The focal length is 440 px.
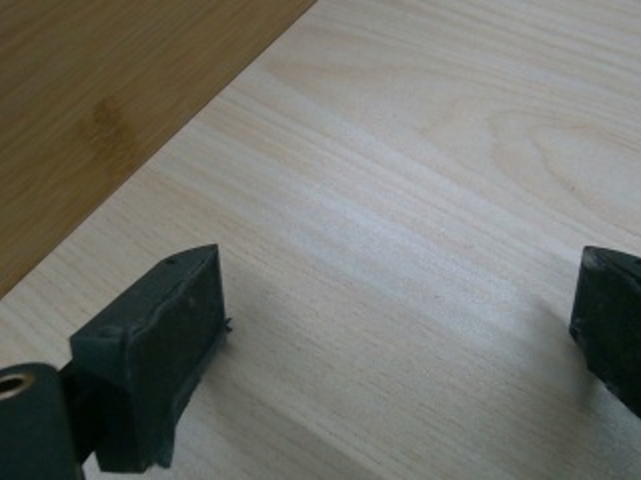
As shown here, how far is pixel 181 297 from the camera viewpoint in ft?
0.236

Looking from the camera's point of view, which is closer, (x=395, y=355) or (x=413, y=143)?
(x=395, y=355)

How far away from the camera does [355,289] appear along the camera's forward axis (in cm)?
10.6

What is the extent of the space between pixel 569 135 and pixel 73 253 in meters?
0.142

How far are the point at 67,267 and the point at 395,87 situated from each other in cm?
10.7

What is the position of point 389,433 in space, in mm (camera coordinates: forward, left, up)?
(90, -15, -40)

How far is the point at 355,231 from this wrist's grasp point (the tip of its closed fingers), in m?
0.013

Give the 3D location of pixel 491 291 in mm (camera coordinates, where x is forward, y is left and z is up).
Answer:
(102, -42, -12)

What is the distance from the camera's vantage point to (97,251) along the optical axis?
117 millimetres

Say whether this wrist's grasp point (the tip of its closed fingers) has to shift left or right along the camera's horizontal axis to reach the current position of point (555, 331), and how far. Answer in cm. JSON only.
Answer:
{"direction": "right", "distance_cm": 3.5}

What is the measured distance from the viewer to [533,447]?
0.280 ft

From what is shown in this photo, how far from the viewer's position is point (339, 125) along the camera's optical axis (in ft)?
0.434

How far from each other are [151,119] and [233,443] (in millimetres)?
87

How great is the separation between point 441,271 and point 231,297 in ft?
0.171

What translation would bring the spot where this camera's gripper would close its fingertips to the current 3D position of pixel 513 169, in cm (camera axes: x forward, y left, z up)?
(0.8, -3.6, 2.7)

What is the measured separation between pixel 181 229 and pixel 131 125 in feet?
0.102

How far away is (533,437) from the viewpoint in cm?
8.6

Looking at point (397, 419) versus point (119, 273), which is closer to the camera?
point (397, 419)

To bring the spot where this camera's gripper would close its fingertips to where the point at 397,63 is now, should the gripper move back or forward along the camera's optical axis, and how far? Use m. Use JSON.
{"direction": "forward", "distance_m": 0.033}

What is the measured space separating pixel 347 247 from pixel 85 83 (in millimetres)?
72

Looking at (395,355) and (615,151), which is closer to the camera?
(395,355)

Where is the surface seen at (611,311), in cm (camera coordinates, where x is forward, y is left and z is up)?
(7.3, -5.2, -1.3)

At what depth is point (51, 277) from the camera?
115 millimetres

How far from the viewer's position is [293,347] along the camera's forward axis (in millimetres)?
101

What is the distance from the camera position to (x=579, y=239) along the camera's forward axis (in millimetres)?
107
